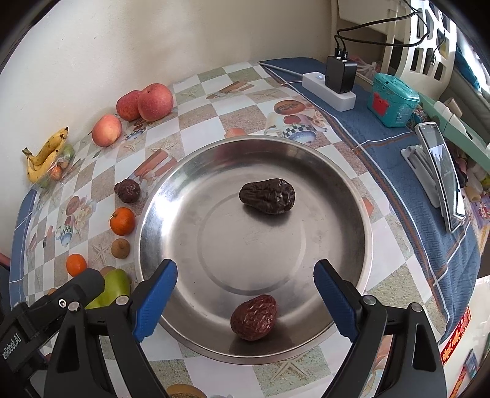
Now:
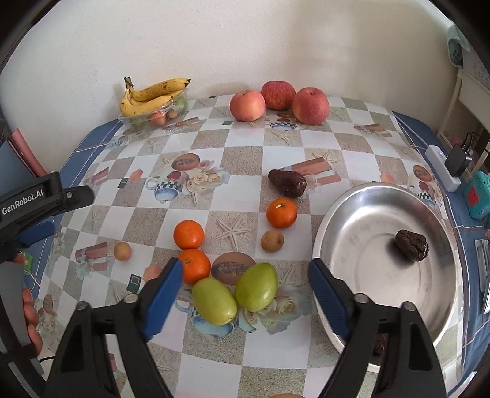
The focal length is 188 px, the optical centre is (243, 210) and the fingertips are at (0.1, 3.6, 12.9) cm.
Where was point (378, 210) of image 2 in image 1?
[218, 173]
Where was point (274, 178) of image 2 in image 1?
[116, 192]
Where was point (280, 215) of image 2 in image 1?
[114, 224]
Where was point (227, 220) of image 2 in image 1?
[98, 243]
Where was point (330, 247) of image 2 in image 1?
[162, 235]
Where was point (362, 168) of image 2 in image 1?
[201, 137]
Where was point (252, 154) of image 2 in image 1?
[108, 176]
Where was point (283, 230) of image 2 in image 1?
[128, 235]
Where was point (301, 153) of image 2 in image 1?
[142, 154]
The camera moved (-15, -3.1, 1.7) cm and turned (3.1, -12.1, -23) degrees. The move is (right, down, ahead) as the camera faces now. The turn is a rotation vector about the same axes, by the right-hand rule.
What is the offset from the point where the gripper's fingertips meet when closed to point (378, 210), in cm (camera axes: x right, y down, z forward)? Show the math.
Match in image 1: (218, 173)
Lens distortion: too large to triangulate
Depth by eye ≈ 20.8 cm
Right of the camera ≈ 18.3 cm
Down from the camera ≈ -0.1 cm
Offset = (right, down, depth) − fingertips = (18.3, -0.1, 20.8) − (0.1, 3.6, 12.9) = (18.2, -3.7, 7.9) cm
Is that point where the fingertips would close? no
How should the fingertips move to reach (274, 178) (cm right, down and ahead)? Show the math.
Match in image 1: (116, 192)
Lens distortion: too large to triangulate
Depth by eye ≈ 24.2 cm
Right of the camera = (x − centre x) × depth ÷ focal length = (274 − 243) × 24.2 ÷ 188 = 4.0 cm
Down from the camera = (y − centre y) × depth ÷ focal length = (178 − 210) × 24.2 ÷ 188 = -4.1 cm
Offset = (right, down, depth) − fingertips = (4.0, -4.1, 24.2) − (0.1, 3.6, 12.9) = (3.9, -7.7, 11.3) cm
Is that point where the fingertips would close? no
